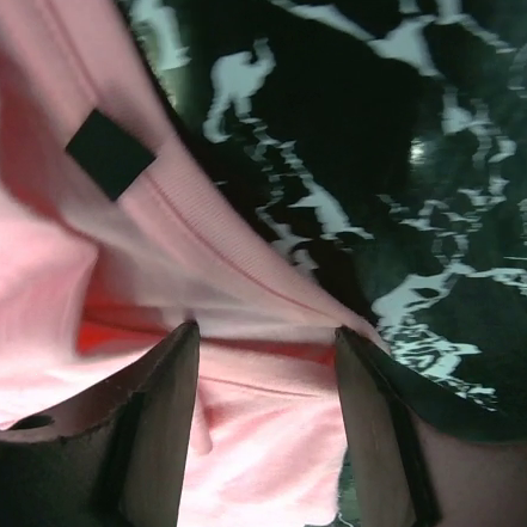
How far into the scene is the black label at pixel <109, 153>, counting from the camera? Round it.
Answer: It's 11 cm away.
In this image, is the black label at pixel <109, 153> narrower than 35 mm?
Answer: Yes.
